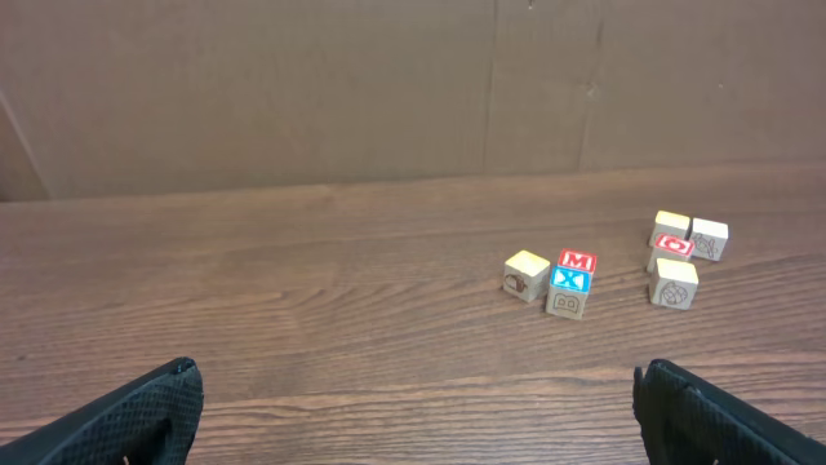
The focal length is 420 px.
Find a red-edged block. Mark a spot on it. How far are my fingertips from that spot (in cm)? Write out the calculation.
Where the fingertips would meet: pixel (409, 381), depth ≈ 9.5 cm
Red-edged block: pixel (577, 260), depth ≈ 37.4 cm
Forward = object depth - fingertip depth = 37.4 - 9.5 = 27.9 cm
Right of the fingertips ≈ 14.7 cm
Down from the fingertips ≈ -1.0 cm
Distance = √(forward² + right² + down²) = √(27.9² + 14.7² + (-1.0)²) = 31.6 cm
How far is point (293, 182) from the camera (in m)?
0.64
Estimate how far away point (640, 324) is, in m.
0.34
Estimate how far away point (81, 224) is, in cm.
52.3
